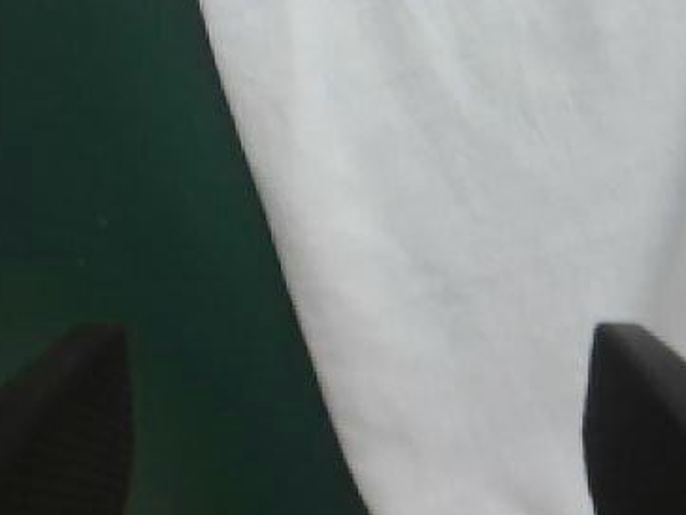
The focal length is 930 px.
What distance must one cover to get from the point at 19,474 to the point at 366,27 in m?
0.21

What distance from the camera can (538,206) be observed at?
26.5 cm

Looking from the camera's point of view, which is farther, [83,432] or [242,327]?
[242,327]

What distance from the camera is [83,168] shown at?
0.29 metres

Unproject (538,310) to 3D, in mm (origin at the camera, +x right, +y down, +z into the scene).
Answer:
(56, 15, 271)

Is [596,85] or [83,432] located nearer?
[83,432]

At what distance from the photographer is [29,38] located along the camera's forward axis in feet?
0.94

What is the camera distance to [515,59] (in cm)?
26.7

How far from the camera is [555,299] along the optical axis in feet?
0.89

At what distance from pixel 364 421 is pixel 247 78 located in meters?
0.11

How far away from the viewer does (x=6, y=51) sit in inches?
11.26

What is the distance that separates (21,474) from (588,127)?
0.704 ft

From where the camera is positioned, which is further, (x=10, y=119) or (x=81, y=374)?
(x=10, y=119)

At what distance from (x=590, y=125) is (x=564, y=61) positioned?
0.067 ft

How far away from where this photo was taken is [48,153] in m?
0.29

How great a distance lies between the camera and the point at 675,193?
0.881 ft

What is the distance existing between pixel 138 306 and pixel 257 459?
0.06m

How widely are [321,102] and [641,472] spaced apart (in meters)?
0.19

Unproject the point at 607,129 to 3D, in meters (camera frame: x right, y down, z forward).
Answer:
(0.077, -0.037, 0.269)

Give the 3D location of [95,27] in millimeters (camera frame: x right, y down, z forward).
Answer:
(-77, -72, 285)

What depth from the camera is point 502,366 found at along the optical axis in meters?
0.27
